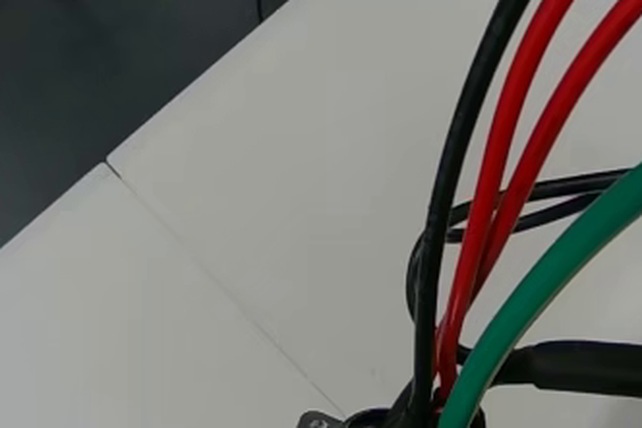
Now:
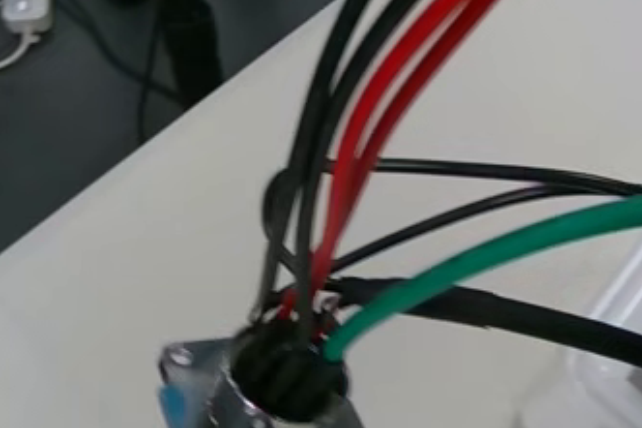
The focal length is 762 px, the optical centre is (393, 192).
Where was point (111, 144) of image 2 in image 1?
[233, 33]
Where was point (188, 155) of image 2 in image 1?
[304, 35]
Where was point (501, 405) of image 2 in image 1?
[641, 295]
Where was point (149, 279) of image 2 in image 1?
[270, 164]
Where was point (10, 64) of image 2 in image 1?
out of view
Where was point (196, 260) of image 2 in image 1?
[316, 143]
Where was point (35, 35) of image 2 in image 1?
out of view
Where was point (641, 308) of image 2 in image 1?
out of view
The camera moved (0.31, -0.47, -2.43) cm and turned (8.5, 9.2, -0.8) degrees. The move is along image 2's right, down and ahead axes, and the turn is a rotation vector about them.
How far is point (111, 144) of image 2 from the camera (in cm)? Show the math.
Same point in image 1: (233, 33)
Lens distortion: small
Without the rotation = (233, 33) rotated by (-8.5, -9.2, 0.8) degrees = (106, 141)
Shift in x = 106 - 111 = -5 px, too small to triangulate
Depth ≈ 123.3 cm
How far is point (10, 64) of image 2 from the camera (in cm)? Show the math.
Same point in image 1: out of view, so can't triangulate
Depth ≈ 129.0 cm
